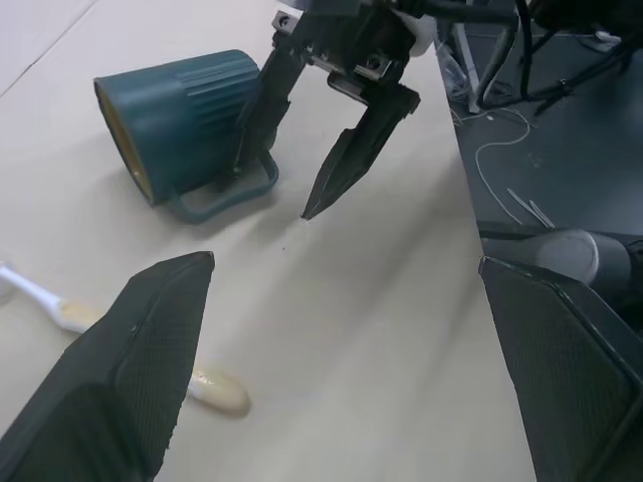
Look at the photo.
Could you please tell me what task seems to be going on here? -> A robot gripper handling a mug
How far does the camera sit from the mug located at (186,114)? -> 23 cm.
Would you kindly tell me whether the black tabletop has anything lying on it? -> The tabletop is whitish, not black, and yes, things are lying on it.
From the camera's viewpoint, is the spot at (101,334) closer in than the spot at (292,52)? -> Yes.
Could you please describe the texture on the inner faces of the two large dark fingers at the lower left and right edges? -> Fine, closely spaced ridges
